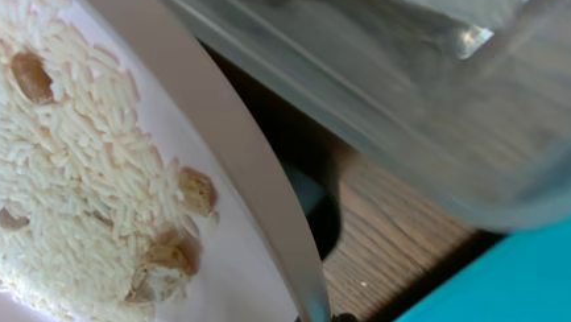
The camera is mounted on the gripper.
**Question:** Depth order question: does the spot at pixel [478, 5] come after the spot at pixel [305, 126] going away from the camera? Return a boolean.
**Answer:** false

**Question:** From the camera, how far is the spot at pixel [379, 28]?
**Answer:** roughly 17.0cm

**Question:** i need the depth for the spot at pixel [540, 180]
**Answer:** roughly 17.8cm

